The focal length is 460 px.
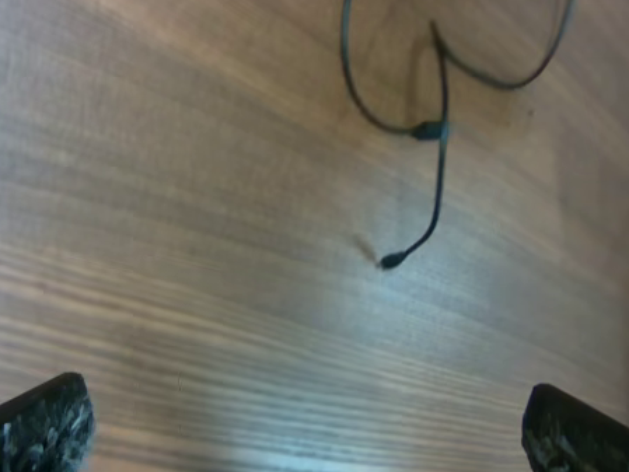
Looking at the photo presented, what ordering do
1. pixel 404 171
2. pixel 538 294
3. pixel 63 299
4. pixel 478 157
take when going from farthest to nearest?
pixel 538 294, pixel 478 157, pixel 404 171, pixel 63 299

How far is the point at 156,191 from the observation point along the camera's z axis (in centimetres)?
25.3

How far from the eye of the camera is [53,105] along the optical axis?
22.2cm

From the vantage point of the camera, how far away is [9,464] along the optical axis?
7.1 centimetres

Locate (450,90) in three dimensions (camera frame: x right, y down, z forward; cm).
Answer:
(10.1, -10.8, 33.8)

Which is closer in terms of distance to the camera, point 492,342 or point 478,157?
point 478,157

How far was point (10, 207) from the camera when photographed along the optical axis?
221 mm

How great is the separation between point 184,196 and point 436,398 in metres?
0.279

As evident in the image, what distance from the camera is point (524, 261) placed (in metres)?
0.416

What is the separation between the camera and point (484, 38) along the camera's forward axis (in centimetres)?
34.4

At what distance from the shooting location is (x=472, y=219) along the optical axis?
1.228 ft

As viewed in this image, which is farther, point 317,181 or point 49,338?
point 317,181

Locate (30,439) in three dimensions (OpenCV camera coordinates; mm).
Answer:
(-48, 34, 75)

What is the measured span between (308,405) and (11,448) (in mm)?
278

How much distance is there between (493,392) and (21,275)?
0.401 m

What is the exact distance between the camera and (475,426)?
42.9cm

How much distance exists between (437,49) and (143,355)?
284 mm

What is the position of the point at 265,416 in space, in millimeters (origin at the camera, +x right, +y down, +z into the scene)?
(-34, 126, 314)

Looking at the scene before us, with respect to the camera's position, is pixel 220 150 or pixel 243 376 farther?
pixel 243 376

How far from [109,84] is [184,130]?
43mm

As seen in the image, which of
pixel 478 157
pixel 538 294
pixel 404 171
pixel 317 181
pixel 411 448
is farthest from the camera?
pixel 538 294

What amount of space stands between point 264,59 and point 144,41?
67 millimetres

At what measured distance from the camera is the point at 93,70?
227 mm
